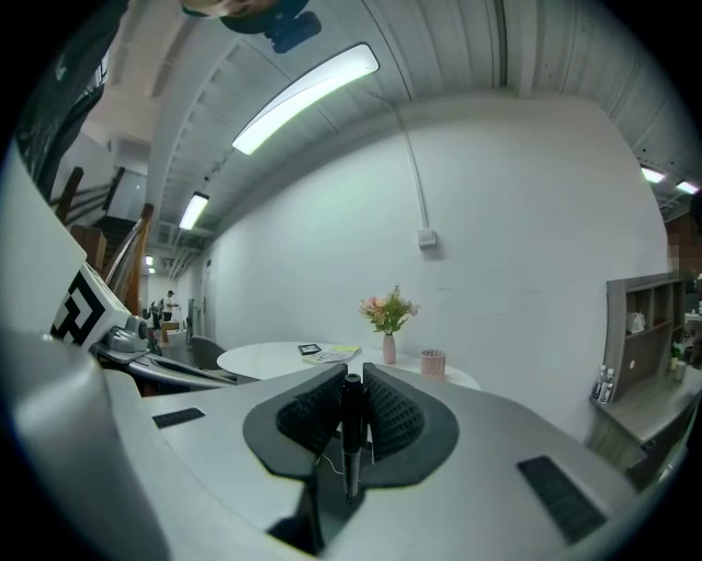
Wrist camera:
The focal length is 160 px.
1. If you measured straight from the pen holder near (433, 363) to the surface at (237, 415) with a ruler, what would you get?
The distance is about 57.3 cm.
2. Say how far the surface at (491, 178) is from the surface at (463, 258).
It comes to 50.2 cm.
3. Judging by depth only, is the surface at (368, 199) nearer to the viewer than the pen holder near (433, 363)? (yes/no)
No.
4. From the camera's point of view, is the surface at (358, 181) more than 80 cm away? (yes/no)
Yes.
5. What distance separates the surface at (491, 178) from the camera?
It's roughly 66.3 cm from the lens.
